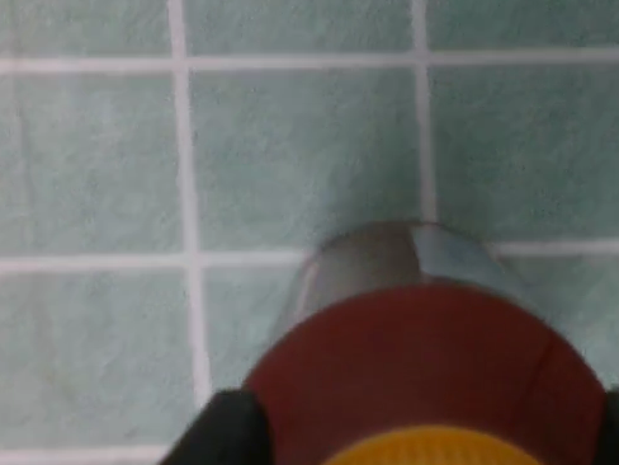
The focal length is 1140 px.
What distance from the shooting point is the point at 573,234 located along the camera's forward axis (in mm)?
225

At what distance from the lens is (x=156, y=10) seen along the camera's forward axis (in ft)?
0.742

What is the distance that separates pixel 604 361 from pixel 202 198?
0.087 meters

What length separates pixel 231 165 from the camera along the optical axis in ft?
0.748

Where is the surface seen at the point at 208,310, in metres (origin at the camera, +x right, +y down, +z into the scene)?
(-0.020, 0.015, 0.231)

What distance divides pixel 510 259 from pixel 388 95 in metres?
0.041

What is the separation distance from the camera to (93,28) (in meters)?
0.227

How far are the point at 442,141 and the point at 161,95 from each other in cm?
5.6

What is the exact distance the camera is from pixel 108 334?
23.2 centimetres

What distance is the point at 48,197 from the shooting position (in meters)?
0.230

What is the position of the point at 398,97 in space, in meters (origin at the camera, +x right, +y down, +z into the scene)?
(0.018, -0.027, 0.225)

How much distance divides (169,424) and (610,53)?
115 millimetres

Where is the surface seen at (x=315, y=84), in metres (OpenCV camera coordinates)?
(0.001, -0.029, 0.225)

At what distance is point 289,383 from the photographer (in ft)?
0.376

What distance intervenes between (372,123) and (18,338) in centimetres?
8.2

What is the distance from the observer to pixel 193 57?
0.227 m

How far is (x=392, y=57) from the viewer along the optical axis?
0.735ft
